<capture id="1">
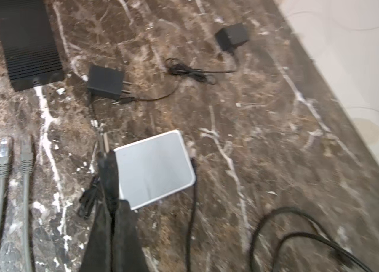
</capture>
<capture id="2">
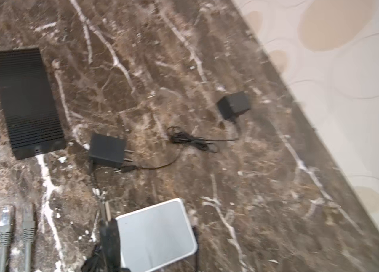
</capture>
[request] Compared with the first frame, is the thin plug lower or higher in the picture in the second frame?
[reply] lower
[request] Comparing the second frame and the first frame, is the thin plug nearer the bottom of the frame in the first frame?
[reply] no
